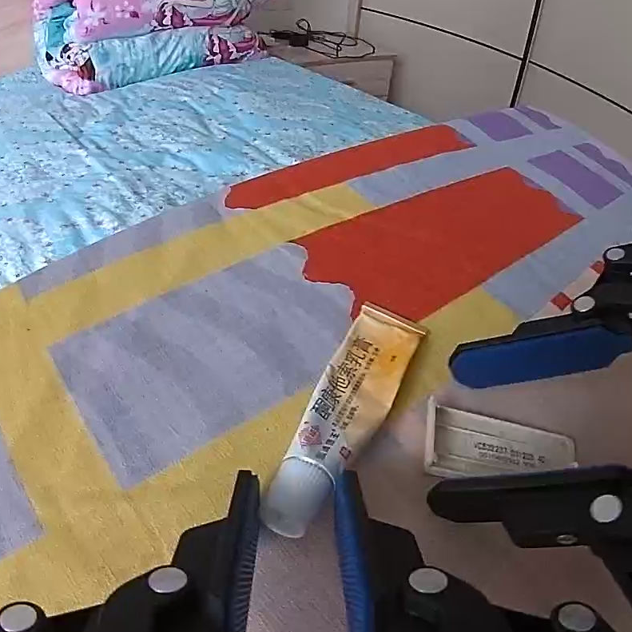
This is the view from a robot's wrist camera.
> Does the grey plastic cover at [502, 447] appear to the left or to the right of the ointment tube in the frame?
right
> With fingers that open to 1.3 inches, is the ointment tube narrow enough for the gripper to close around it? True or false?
true
